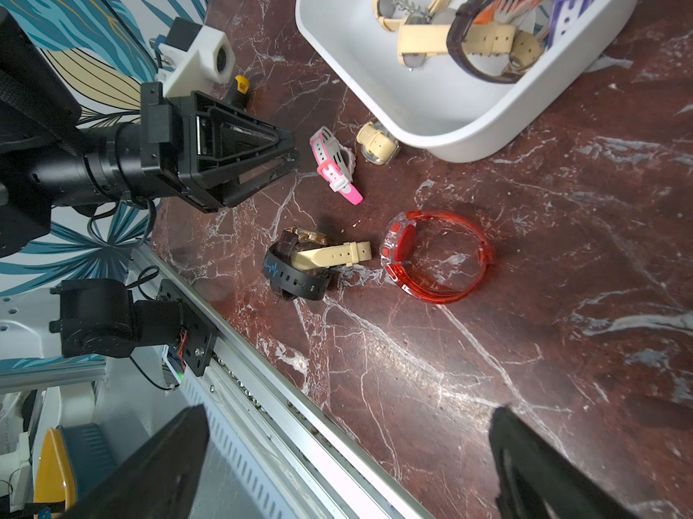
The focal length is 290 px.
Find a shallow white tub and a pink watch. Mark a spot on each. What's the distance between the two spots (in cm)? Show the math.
Shallow white tub: pixel (458, 116), depth ≈ 23.0 cm
Pink watch: pixel (337, 171), depth ≈ 26.4 cm
Offset across the image ≈ 10.1 cm
Depth offset = 26.4 − 23.0 = 3.4 cm
Straight-line distance = √(offset across the image² + depth offset²) = √(10.1² + 3.4²) = 10.7 cm
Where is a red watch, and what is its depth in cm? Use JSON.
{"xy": [400, 236], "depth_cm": 21.7}
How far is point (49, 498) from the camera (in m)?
0.552
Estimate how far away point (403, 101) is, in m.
0.260
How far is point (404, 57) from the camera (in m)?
0.234
